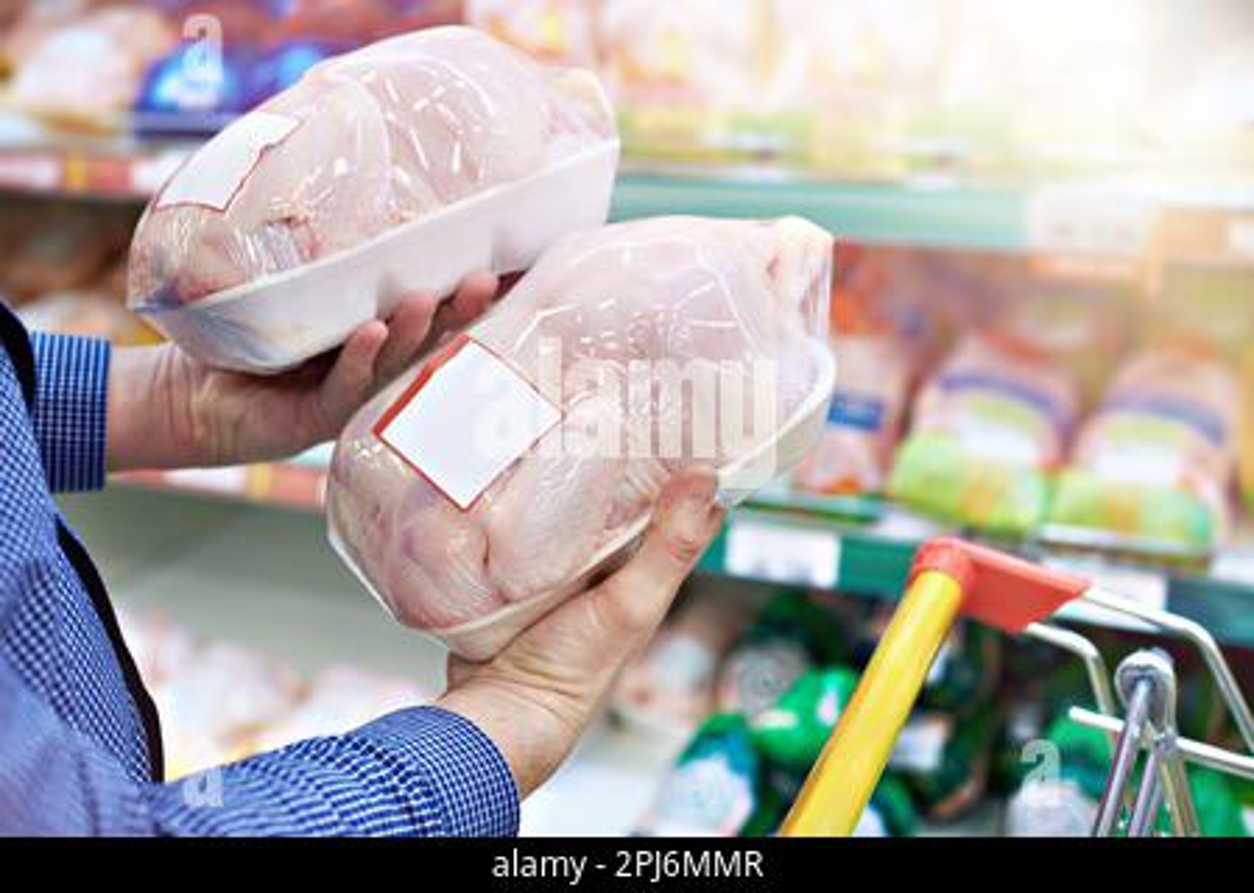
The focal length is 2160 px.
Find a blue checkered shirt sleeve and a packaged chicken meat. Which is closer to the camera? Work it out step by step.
Blue checkered shirt sleeve: at (71, 408), depth: about 122.5 cm
Packaged chicken meat: at (585, 419), depth: about 102.6 cm
Depths: 102.6 < 122.5
Answer: packaged chicken meat
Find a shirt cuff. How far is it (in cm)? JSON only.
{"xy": [453, 768], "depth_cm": 97.3}
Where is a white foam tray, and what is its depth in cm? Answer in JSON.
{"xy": [392, 269], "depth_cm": 108.7}
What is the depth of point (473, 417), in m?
1.021
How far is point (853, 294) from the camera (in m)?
1.827
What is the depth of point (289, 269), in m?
1.061
